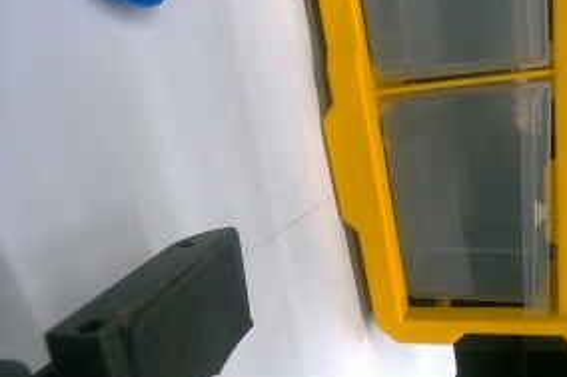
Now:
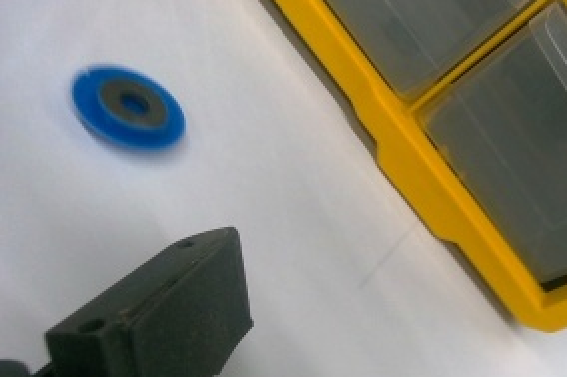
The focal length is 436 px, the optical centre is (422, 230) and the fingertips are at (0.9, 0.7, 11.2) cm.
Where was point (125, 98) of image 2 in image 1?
out of view
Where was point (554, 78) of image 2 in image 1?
[512, 139]
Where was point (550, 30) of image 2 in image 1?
[535, 103]
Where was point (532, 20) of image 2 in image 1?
[524, 85]
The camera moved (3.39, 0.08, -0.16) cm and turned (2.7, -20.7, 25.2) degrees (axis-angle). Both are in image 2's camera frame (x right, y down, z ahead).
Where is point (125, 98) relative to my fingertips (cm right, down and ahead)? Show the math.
Match in image 1: out of view, so can't triangulate
Depth ≈ 12.8 cm
Right of the camera = (x - centre x) · depth / focal length = (125 - 422) · 12.8 / 436 = -8.7 cm
Down from the camera = (y - centre y) · depth / focal length = (98 - 230) · 12.8 / 436 = -3.9 cm
From the fingertips = (right, down, depth) - fingertips = (-8.7, -3.9, 12.8) - (0.9, 0.7, 11.2) = (-9.6, -4.6, 1.6) cm
Between the fingers? no
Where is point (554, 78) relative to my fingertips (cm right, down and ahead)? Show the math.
Match in image 1: (512, 139)
Lens distortion: small
Corrected for the turn = (512, 139) rotated by (-2.7, 20.7, -25.2) degrees = (637, 79)
Parallax in x = 637 - 554 = 83 px
Pixels from centre = 637 - 422 = 215 px
Depth = (focal length · move right - pixels from centre · move ahead) / parallax = (436 · 3.39 - 215 · (-0.16)) / 83 = (1478.04 - (-34.4)) / 83 = 1512.44 / 83 = 18.2 cm
Right of the camera = (x - centre x) · depth / focal length = (554 - 422) · 18.2 / 436 = 5.5 cm
Down from the camera = (y - centre y) · depth / focal length = (78 - 230) · 18.2 / 436 = -6.3 cm
From the fingertips = (right, down, depth) - fingertips = (5.5, -6.3, 18.2) - (0.9, 0.7, 11.2) = (4.6, -7.0, 7.0) cm
Between the fingers? no
